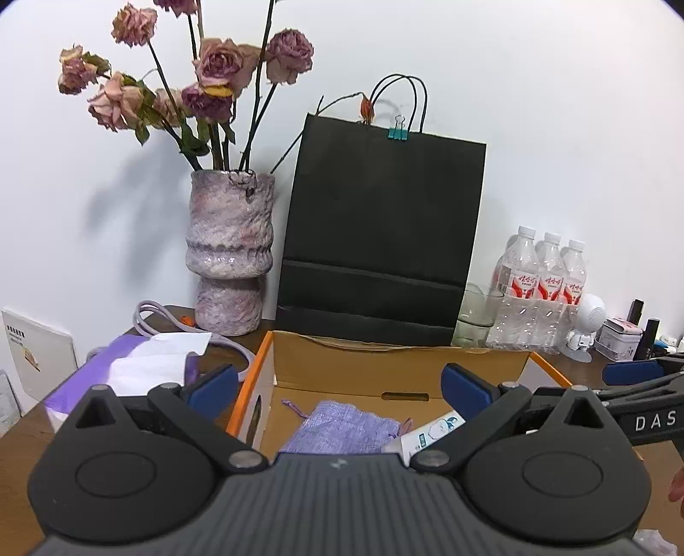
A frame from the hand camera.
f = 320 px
### how far is it the open cardboard box @ x=385, y=364 to the tissue pack @ x=141, y=372
About 251 millimetres.

### how far is it the purple knit pouch @ x=342, y=432 to the black paper bag @ x=381, y=240
About 250 millimetres.

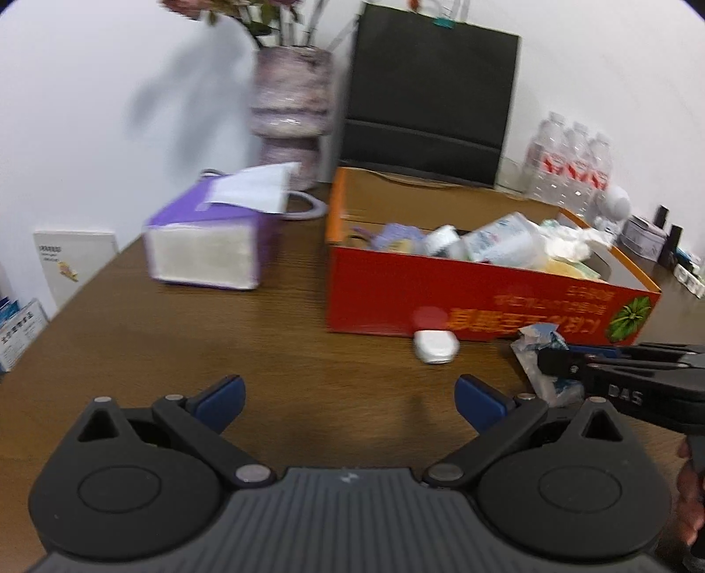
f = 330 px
### how far is it the purple tissue box @ x=206, y=243 to the point at x=517, y=43
About 515 millimetres.

### how far is it the point at x=348, y=213 to the point at x=549, y=293
About 277 millimetres.

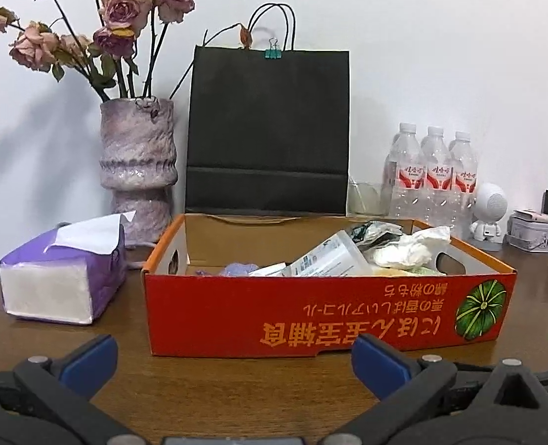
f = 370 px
### how far is it the brown wooden table @ x=238, y=388 to the point at x=237, y=269
About 207 millimetres.

### how far is it the point at x=366, y=87 to the point at x=262, y=131
About 251 millimetres.

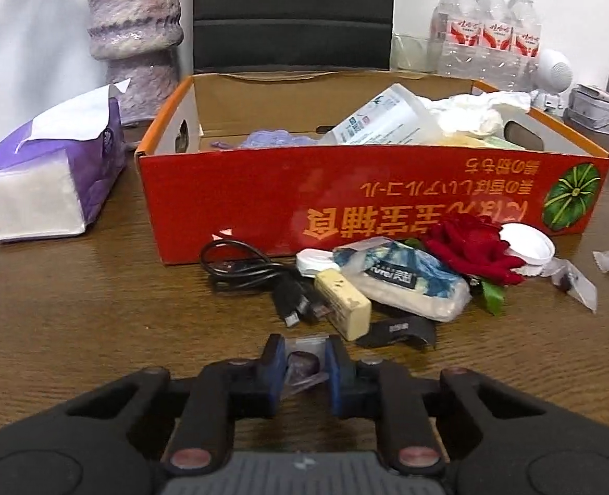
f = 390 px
### how far is it the point at x=468, y=88 to the small sachet @ x=303, y=362
About 407 millimetres.

### how far is it the point at x=607, y=246 to the point at x=121, y=178
About 437 millimetres.

